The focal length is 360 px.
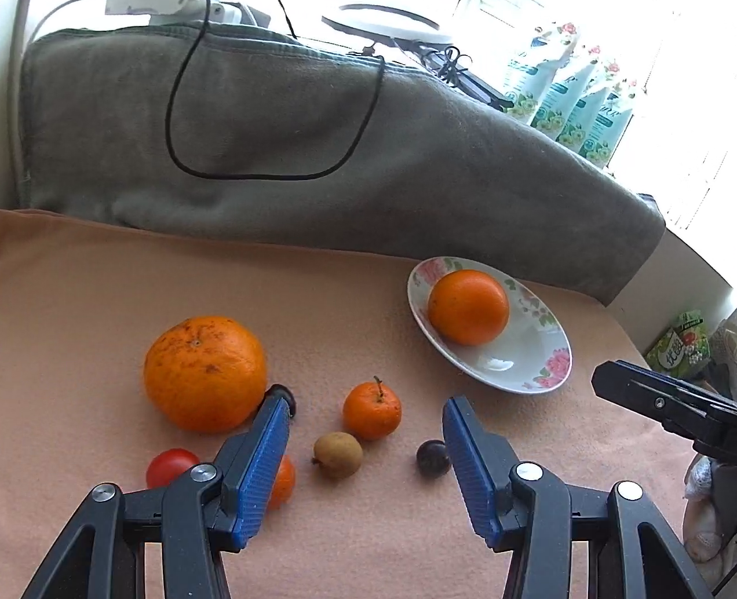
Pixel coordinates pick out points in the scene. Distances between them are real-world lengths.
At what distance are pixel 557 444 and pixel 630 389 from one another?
0.15 metres

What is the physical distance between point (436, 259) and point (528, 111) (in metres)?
0.32

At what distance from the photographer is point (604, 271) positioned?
1.486 ft

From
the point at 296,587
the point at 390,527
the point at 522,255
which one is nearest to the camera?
the point at 296,587

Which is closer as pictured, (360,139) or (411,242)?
(360,139)

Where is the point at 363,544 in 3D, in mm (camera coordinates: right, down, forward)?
(-3, 133, 162)

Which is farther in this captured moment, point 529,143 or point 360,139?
point 529,143

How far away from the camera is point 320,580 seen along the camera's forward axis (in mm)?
139

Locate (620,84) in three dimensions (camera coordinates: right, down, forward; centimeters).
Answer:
(44.7, -38.6, 42.7)

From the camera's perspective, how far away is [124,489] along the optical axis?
0.14 metres

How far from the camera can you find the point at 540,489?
0.212 ft

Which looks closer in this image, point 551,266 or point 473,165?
point 473,165

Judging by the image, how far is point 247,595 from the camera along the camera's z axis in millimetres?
121

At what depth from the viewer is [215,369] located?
0.548 feet

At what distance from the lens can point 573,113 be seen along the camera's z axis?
0.47m

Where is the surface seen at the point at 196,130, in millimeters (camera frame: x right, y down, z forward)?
(-135, -135, 236)

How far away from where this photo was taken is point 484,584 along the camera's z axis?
152 mm

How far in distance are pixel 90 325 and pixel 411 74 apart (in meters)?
0.33

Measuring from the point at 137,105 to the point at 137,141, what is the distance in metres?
0.03

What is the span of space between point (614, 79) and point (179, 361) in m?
0.71

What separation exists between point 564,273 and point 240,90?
44.5 cm

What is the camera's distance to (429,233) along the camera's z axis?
349 millimetres

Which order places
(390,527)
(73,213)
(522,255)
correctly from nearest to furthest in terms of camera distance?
(390,527), (73,213), (522,255)
